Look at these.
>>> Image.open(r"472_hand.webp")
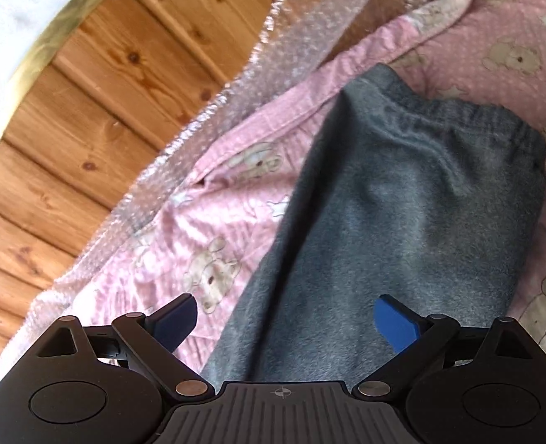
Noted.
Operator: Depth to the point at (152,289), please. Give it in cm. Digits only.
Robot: 27.7
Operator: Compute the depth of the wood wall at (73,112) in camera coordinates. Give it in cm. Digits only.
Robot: 23.1
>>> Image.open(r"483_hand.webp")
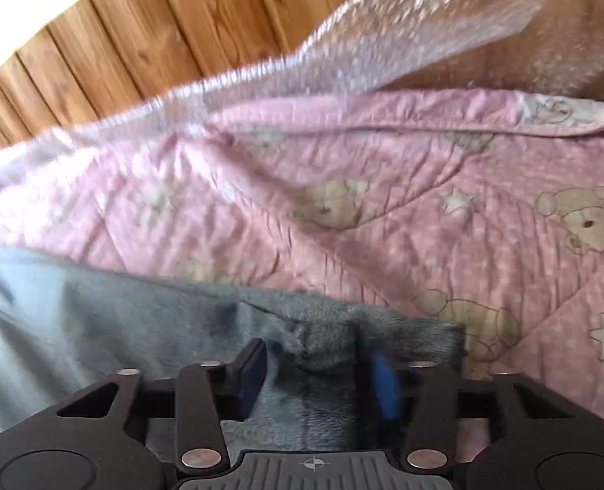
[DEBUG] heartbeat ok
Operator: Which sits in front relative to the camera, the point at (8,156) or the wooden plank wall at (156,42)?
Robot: wooden plank wall at (156,42)
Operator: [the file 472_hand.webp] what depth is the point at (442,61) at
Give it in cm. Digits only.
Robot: 22.6
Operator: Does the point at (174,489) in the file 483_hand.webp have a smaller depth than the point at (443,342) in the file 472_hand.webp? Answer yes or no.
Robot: yes
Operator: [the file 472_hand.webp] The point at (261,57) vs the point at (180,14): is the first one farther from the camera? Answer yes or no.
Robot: yes
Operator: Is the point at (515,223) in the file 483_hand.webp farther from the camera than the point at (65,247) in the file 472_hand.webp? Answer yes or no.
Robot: no
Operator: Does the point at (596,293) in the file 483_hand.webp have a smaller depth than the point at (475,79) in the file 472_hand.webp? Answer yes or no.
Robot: yes
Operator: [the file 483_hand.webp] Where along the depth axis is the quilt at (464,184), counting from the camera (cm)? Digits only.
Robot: 23.5
